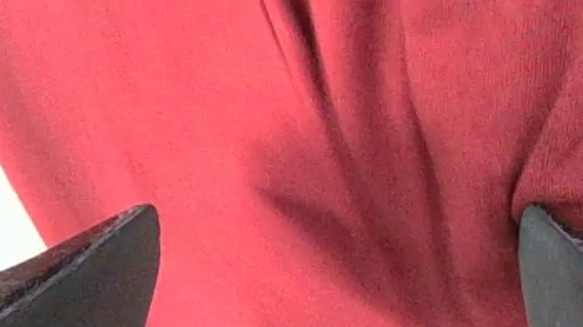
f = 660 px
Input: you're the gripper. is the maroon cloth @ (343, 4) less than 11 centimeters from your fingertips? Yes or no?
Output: yes
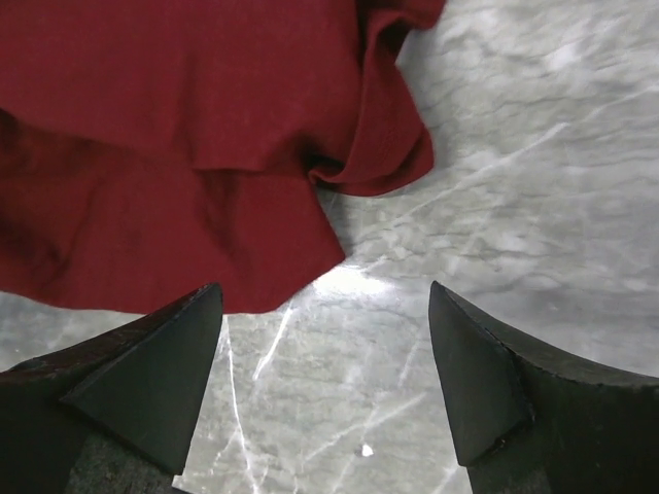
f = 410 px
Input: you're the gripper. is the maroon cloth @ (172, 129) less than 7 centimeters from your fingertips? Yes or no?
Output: no
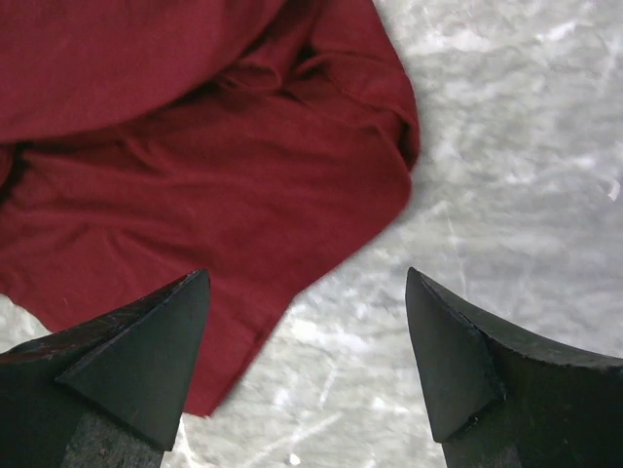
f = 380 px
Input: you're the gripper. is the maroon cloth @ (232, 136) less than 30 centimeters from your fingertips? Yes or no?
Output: yes
